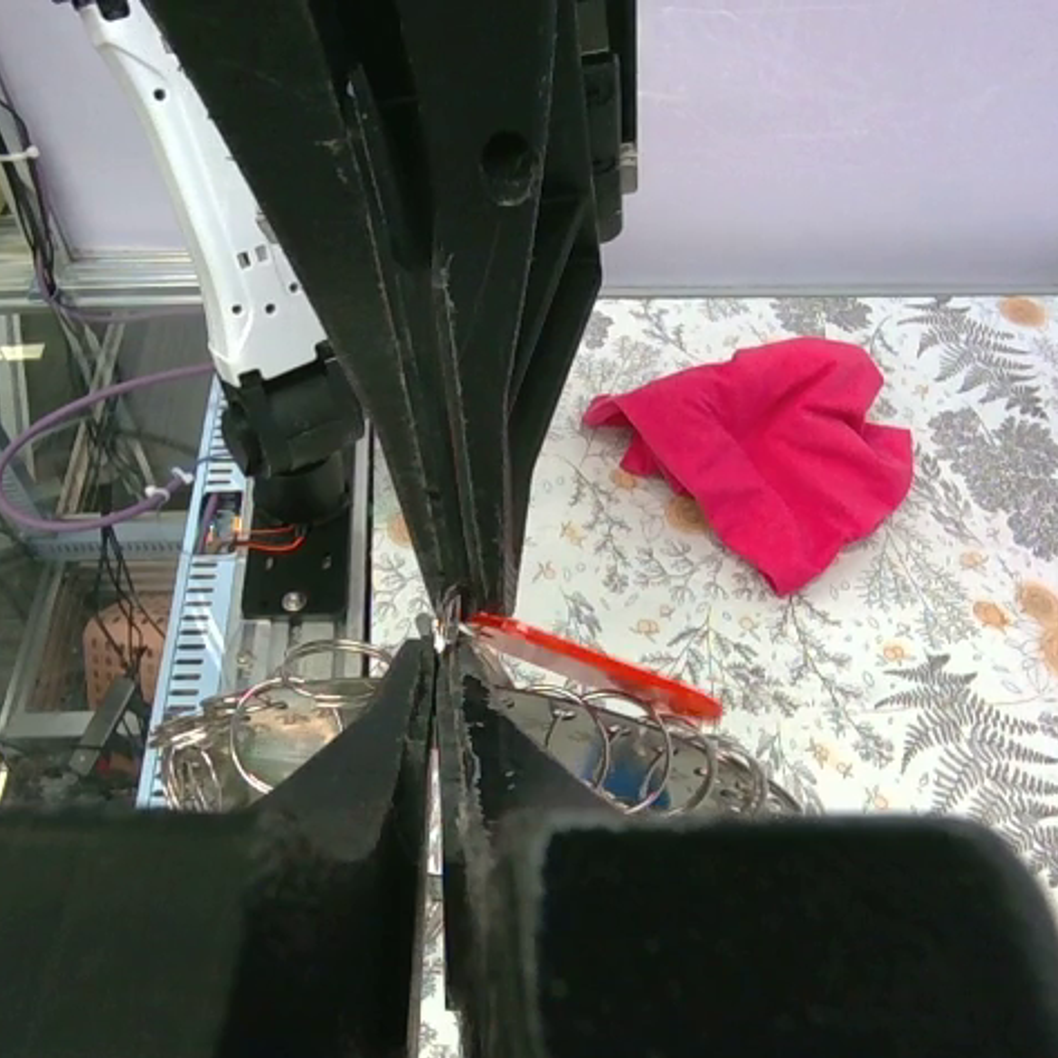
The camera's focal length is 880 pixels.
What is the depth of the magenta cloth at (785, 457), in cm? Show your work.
Physical span ~ 15.7 cm
Edge pixels: (707, 366), (855, 539)
Apparent span = sqrt((855 - 707)**2 + (539 - 366)**2) = 228 px
Depth = focal length * physical span / apparent span = 880 * 15.7 / 228 = 60.6 cm
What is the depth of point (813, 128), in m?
0.732
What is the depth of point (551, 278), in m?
0.159
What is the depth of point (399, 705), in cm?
10.9
